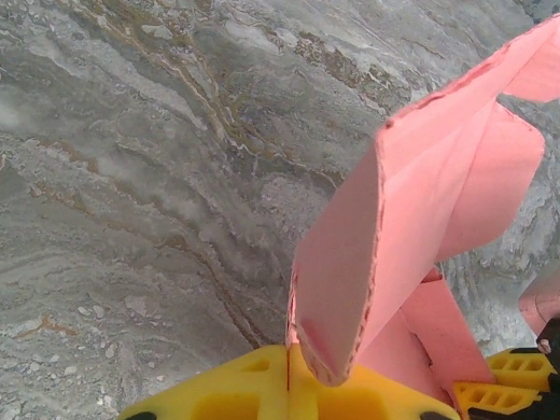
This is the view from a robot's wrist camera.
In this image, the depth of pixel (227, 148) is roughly 23.2 cm.
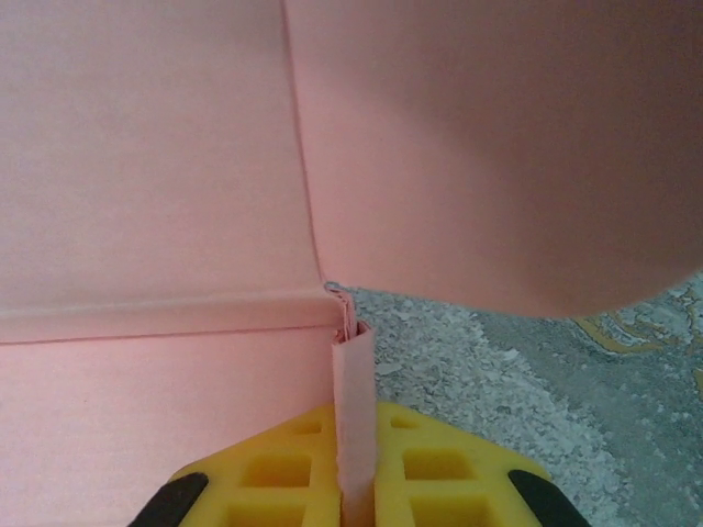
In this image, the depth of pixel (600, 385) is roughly 10.2 cm.
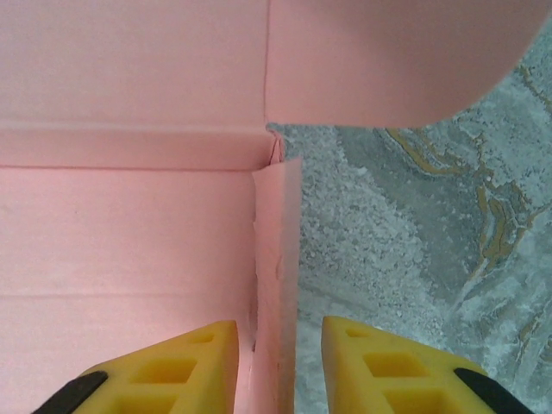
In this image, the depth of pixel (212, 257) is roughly 11.3 cm.
